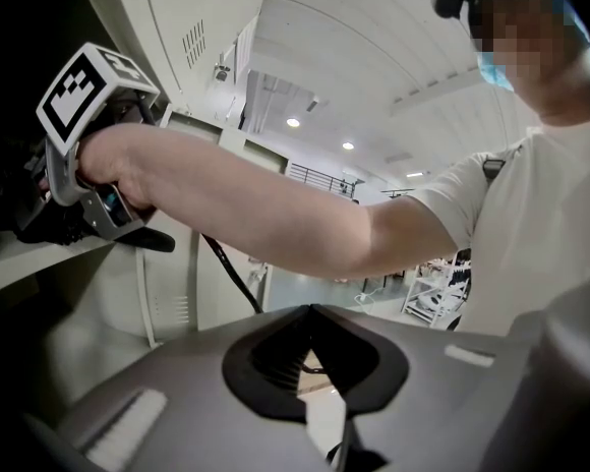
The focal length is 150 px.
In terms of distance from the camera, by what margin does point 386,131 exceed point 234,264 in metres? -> by 1.35 m
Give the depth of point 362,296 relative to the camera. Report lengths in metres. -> 2.07 m or so.
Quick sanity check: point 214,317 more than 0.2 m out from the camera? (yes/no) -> Yes.
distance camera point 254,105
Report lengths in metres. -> It's 3.43 m away.
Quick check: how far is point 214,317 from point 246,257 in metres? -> Around 0.14 m, point to point.
